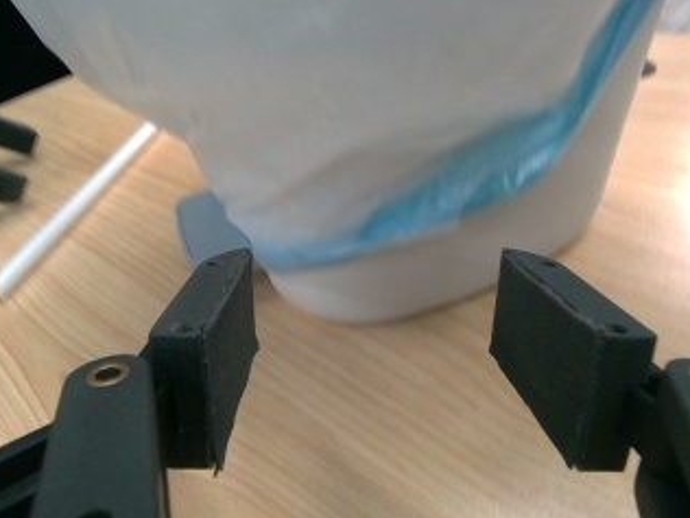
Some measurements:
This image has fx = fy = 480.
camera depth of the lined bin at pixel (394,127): 13.1 cm
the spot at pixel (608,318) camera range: 7.3 cm
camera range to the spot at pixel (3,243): 30.1 cm
